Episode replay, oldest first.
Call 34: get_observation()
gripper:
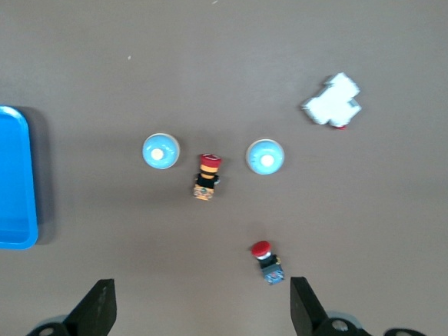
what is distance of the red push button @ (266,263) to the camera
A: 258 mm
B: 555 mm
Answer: B
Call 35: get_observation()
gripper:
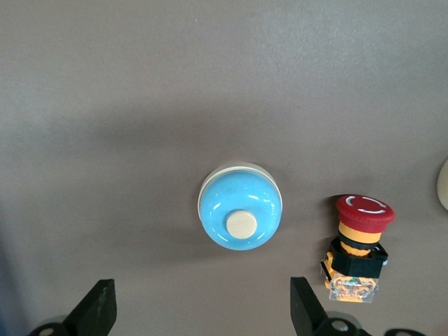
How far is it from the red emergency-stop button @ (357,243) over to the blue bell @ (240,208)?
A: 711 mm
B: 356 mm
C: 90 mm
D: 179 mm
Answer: C
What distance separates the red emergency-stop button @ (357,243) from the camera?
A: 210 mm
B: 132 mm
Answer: A
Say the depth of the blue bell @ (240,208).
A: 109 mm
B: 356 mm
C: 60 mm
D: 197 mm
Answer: D
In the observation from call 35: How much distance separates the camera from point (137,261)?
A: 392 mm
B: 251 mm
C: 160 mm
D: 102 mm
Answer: B
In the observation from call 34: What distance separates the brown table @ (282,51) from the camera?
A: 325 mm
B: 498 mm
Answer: B
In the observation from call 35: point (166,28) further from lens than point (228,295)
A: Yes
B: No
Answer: B
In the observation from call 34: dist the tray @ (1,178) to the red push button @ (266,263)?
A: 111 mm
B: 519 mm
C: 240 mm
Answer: B
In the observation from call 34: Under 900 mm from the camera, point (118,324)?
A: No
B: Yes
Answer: B
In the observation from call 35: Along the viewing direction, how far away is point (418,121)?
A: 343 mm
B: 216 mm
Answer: B
